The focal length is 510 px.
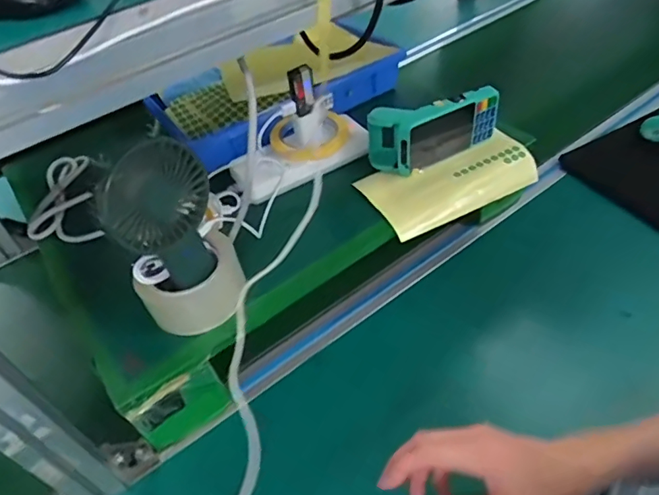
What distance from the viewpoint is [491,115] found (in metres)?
0.649

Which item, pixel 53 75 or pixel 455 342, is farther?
pixel 455 342

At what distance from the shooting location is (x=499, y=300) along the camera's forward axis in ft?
2.503

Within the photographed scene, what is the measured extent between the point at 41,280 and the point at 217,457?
46.4cm

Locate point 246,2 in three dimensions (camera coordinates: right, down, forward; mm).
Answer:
(-58, -171, 356)

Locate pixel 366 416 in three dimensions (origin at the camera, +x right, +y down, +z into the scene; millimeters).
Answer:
(49, 225, 676)

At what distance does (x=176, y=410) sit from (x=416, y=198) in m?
0.359

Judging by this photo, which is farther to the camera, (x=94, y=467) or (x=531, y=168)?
(x=531, y=168)

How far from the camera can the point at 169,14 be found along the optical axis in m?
0.333

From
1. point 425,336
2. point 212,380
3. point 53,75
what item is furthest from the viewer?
point 425,336

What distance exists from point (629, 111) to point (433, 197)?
414 millimetres

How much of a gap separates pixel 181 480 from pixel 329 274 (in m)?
0.272

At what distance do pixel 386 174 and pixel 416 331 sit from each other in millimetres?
221

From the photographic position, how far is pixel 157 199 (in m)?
0.460

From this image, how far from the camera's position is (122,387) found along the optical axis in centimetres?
49.6

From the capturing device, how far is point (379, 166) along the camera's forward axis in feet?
2.204

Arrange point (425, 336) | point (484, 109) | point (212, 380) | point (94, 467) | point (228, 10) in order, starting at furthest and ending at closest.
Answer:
1. point (425, 336)
2. point (484, 109)
3. point (212, 380)
4. point (94, 467)
5. point (228, 10)

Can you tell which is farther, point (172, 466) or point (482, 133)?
point (482, 133)

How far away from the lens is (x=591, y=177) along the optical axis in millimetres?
751

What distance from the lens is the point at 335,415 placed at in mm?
653

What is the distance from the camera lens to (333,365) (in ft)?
2.148

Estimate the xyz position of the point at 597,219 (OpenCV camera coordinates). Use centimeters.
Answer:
(35.8, -3.7, 67.9)

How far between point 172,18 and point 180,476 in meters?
0.449
